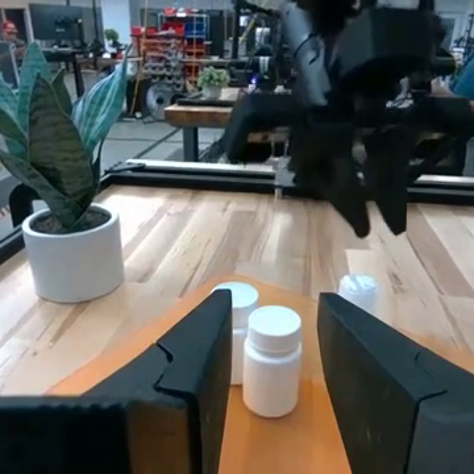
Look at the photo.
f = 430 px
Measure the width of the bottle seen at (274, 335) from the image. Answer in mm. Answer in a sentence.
The real-world width of the bottle seen at (274, 335) is close to 38 mm.
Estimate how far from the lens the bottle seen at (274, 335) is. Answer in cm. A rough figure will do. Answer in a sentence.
The camera sees the bottle seen at (274, 335) at a depth of 28 cm.
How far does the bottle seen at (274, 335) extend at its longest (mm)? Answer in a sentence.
Tip to tip, the bottle seen at (274, 335) measures about 78 mm.
